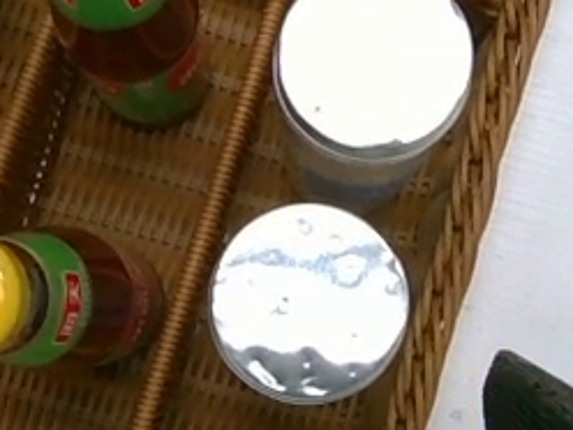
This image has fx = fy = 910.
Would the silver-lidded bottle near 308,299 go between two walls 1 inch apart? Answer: nope
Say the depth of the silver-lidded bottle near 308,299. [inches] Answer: 10.2 inches, roughly.
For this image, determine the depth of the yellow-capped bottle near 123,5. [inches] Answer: It's about 10.8 inches away.
